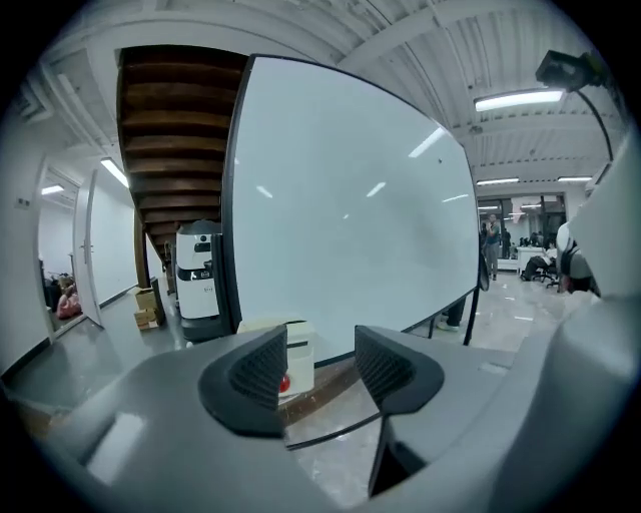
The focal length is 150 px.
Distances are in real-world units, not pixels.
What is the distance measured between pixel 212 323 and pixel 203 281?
1.228 ft

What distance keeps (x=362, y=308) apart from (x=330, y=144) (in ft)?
1.34

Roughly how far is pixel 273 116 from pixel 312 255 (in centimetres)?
33.5

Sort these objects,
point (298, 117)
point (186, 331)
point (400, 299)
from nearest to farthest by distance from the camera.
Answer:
point (298, 117) < point (400, 299) < point (186, 331)

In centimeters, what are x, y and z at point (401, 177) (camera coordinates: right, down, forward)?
(24.6, -23.2, 39.7)

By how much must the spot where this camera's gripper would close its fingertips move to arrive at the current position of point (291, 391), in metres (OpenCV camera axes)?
(-0.053, 0.170, 0.085)

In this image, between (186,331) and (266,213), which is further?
(186,331)

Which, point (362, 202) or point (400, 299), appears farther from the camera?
point (400, 299)

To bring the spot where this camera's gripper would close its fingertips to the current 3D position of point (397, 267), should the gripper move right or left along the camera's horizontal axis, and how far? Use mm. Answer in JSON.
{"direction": "right", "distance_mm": 208}

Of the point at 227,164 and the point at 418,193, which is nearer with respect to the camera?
the point at 227,164

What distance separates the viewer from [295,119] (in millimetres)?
286

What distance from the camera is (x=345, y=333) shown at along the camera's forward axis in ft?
1.13

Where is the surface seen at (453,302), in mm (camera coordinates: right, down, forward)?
(603, 215, 537)

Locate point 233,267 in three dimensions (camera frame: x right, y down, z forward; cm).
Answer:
(-15.9, 2.3, 25.9)

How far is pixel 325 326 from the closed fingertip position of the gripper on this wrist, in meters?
0.24

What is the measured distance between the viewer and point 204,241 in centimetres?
111.4

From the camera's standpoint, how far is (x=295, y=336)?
0.19 m

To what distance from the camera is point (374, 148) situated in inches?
14.24

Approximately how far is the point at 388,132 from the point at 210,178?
7.025 ft

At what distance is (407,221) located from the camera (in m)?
0.41

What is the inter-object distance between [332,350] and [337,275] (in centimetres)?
19.0

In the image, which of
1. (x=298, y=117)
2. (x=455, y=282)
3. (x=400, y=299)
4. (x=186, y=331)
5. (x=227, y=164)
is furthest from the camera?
(x=186, y=331)

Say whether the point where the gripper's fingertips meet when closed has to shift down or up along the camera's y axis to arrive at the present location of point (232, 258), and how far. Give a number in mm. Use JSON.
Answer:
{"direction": "up", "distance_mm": 47}

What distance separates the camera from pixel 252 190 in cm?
26.7

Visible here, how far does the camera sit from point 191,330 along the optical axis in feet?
3.17

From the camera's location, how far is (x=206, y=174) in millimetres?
1535

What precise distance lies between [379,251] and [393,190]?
0.18 m
